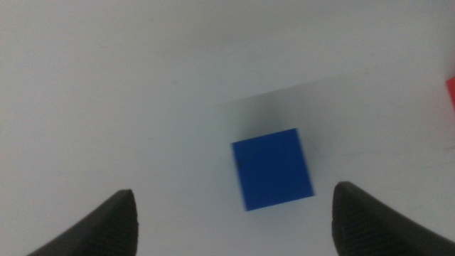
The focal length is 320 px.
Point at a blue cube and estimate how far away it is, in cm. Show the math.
Pixel: (275, 183)
Opposite edges: (264, 136), (280, 202)
Size in pixels = sqrt((280 - 264)^2 + (202 - 136)^2) = 68 px
Real size ≈ 4.9 cm
Depth = focal length * real size / size in pixels = 320 * 4.9 / 68 = 23.1 cm
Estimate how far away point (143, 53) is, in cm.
30.9
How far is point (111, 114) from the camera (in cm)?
29.6
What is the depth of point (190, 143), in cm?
28.7
